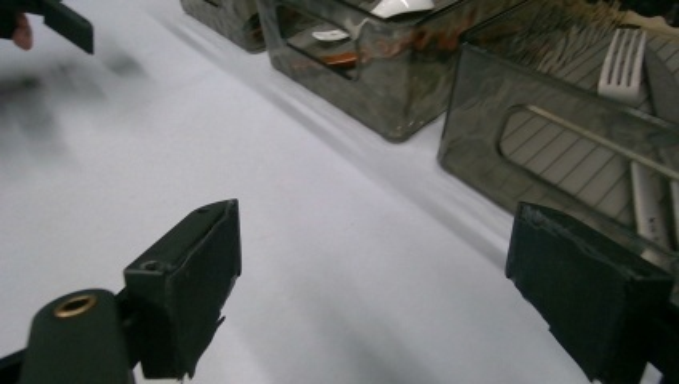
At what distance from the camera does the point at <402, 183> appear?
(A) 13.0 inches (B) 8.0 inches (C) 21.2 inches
B
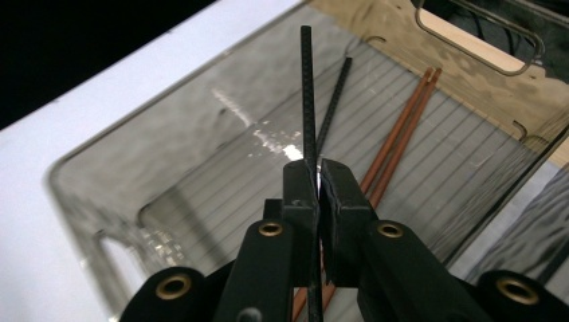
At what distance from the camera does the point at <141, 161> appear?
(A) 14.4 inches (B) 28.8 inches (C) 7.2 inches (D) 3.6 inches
C
